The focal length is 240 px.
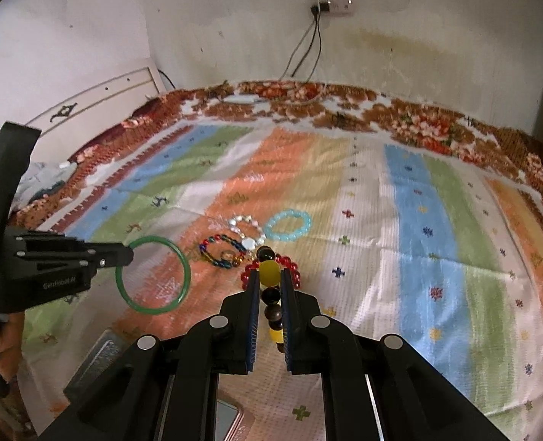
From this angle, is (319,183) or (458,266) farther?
(319,183)

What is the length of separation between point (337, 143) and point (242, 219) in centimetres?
35.4

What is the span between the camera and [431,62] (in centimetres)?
61.1

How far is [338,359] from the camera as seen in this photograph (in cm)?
5.6

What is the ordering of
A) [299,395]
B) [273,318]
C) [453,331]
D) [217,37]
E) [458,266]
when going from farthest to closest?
[217,37] > [458,266] > [453,331] > [299,395] > [273,318]

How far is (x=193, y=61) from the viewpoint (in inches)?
37.31

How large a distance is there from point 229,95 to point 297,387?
3.422 feet

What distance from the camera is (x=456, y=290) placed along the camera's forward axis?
0.235 metres

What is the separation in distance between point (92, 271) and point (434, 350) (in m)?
0.330

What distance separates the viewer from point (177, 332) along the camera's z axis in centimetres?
22.3

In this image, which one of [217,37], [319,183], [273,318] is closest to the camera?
[273,318]

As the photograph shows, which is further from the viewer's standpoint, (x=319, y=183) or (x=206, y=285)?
(x=319, y=183)

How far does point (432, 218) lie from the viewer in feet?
1.115

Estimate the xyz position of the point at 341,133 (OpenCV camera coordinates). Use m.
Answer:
(0.199, -0.250, 0.618)

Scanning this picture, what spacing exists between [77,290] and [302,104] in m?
0.859

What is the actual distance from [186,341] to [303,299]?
50 mm

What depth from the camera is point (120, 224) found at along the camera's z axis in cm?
36.0

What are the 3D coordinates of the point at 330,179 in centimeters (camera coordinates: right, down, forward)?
(11.5, -8.0, 43.9)

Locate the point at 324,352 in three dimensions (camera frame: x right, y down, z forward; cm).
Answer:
(1.7, 4.2, 6.5)

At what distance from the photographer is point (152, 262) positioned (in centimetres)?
29.5

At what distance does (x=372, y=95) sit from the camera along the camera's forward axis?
0.754 m

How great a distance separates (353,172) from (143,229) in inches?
16.26

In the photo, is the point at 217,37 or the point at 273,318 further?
the point at 217,37
